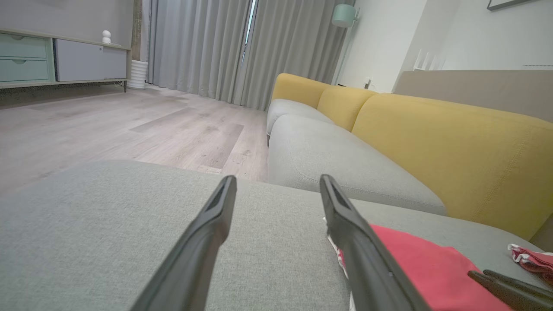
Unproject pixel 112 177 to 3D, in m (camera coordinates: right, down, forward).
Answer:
(-0.264, 0.021, 0.334)

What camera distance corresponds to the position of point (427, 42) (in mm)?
1625

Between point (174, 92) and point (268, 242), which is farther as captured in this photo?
point (174, 92)

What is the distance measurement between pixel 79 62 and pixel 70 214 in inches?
88.36

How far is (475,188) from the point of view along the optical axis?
66.8 cm

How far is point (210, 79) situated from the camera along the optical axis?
3.42 m

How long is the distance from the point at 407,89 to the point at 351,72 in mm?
1275

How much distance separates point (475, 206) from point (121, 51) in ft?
10.09

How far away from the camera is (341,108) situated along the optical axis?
1921 millimetres

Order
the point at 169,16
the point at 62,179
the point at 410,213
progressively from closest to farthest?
the point at 62,179 → the point at 410,213 → the point at 169,16

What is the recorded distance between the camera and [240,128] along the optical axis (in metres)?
2.23

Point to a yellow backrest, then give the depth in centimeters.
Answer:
[432,142], 87.9 centimeters

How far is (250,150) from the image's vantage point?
1680mm

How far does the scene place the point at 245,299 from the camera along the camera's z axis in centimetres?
19.4

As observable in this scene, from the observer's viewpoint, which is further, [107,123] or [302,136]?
[107,123]

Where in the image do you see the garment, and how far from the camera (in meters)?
[414,264], 0.235 meters

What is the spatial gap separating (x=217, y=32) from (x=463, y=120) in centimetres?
343.2

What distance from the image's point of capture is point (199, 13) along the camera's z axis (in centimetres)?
307.1

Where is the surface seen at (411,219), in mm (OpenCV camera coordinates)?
(279, 114, 428)
